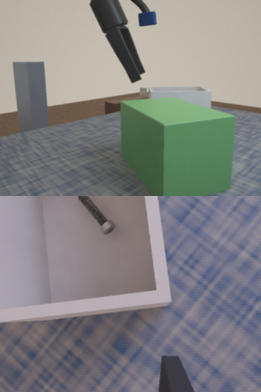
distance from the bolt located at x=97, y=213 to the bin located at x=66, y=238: 2.6 centimetres
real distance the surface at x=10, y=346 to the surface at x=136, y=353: 8.1 centimetres
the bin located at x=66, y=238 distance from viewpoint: 19.6 centimetres
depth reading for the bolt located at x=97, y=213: 18.7 centimetres
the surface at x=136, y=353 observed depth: 19.0 centimetres
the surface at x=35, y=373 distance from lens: 19.5 centimetres
